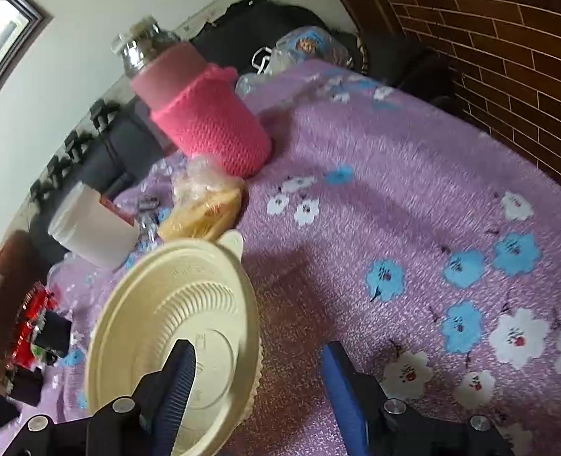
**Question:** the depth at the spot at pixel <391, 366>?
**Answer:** 4.8 inches

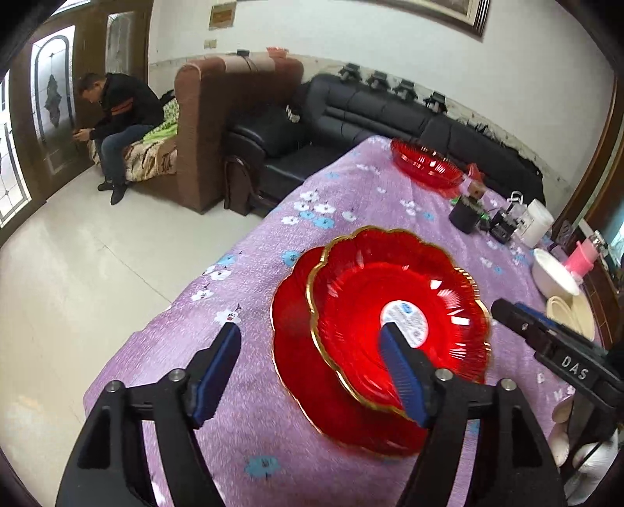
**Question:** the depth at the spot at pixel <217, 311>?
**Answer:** 7.4 inches

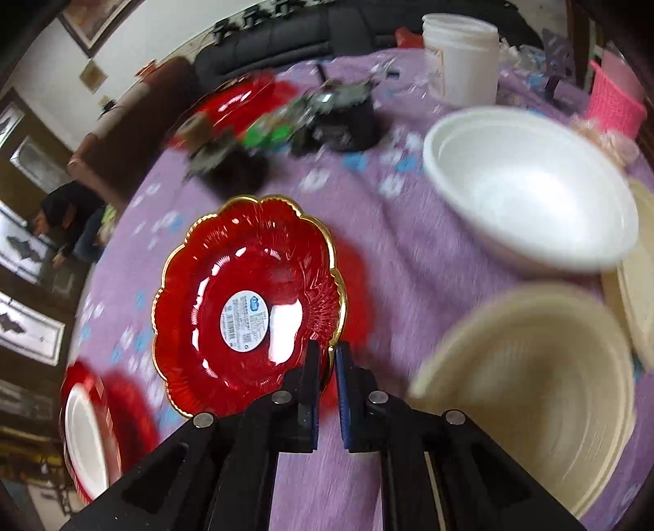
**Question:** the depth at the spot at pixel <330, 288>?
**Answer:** 5.3 inches

